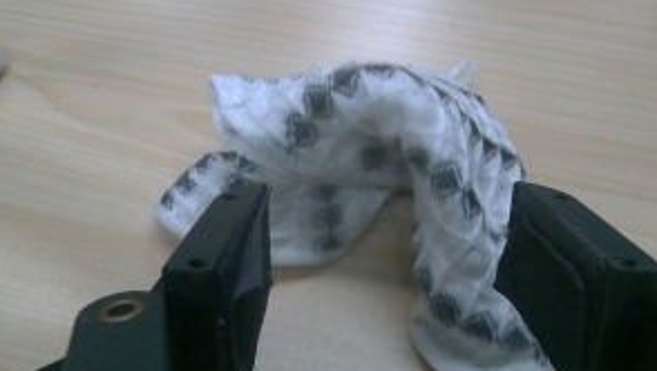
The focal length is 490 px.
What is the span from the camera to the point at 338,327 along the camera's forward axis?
161mm

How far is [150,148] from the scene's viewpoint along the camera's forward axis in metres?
0.211

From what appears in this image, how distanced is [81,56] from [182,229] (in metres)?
0.140

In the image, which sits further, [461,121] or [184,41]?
[184,41]

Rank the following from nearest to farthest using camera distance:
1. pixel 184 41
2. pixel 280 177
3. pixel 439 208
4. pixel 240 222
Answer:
1. pixel 240 222
2. pixel 439 208
3. pixel 280 177
4. pixel 184 41

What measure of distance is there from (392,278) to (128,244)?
0.317 ft

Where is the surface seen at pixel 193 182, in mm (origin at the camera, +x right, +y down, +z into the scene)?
(-47, -1, 172)

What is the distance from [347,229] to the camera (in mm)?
176

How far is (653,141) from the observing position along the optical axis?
0.726 feet

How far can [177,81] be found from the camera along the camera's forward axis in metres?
0.242

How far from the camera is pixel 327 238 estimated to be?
0.173 m

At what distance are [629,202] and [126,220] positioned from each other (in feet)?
0.664

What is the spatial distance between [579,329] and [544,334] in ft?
0.038

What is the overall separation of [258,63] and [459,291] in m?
0.167

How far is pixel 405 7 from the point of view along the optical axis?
29.3 cm

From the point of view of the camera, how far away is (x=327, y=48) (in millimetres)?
263

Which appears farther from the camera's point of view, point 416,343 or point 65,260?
point 65,260

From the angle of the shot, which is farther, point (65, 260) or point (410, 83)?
point (65, 260)

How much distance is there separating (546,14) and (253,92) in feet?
0.726

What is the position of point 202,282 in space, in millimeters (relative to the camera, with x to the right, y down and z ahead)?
(-18, 14, 69)

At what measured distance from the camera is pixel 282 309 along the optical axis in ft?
0.540

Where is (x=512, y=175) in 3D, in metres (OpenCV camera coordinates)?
(0.061, -0.003, 0.159)

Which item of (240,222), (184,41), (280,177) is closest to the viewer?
(240,222)
